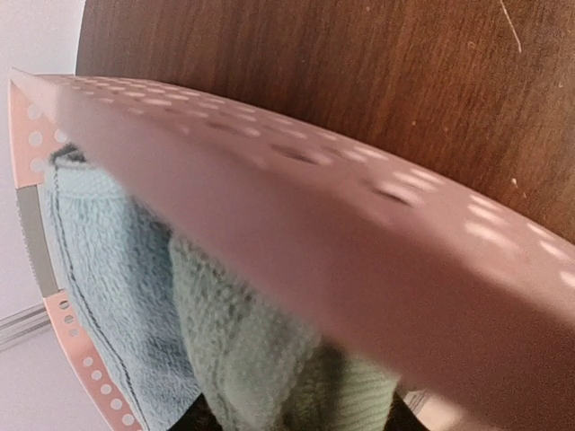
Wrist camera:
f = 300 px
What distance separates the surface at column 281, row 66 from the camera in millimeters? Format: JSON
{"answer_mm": 103}
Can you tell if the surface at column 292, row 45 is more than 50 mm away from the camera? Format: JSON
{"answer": true}
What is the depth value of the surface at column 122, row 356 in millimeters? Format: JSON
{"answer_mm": 114}
